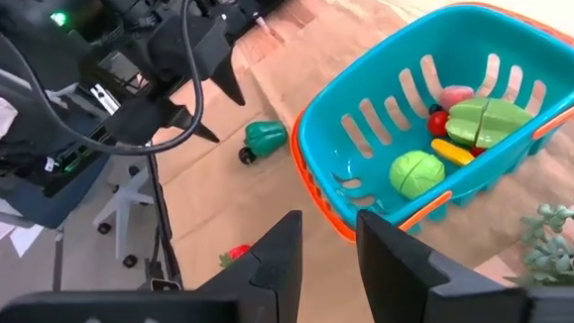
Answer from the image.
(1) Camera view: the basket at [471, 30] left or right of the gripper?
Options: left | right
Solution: right
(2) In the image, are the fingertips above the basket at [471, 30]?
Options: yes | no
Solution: no
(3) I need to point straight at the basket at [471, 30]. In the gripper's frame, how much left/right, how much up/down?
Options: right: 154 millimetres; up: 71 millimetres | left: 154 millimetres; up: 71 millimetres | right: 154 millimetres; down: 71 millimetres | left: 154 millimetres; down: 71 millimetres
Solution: right: 154 millimetres; up: 71 millimetres
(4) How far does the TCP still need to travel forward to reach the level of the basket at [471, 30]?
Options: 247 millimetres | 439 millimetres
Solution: 247 millimetres
